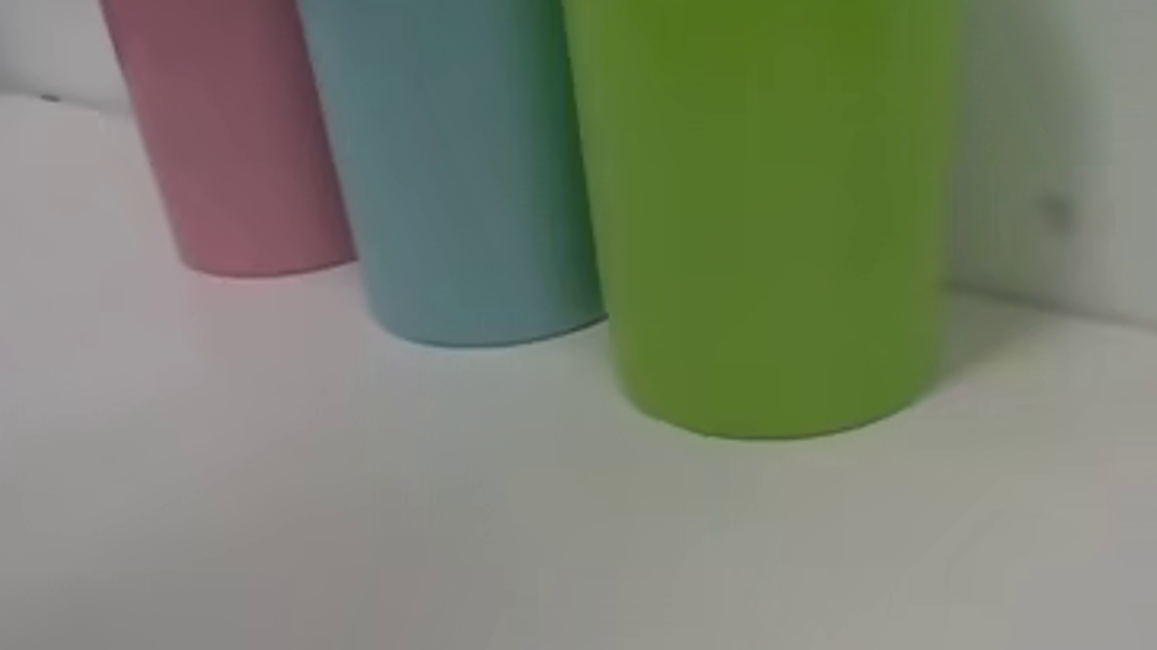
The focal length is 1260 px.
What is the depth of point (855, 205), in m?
0.47
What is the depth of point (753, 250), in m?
0.48
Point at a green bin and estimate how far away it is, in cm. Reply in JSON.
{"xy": [763, 68], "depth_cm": 43.9}
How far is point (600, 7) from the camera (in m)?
0.46
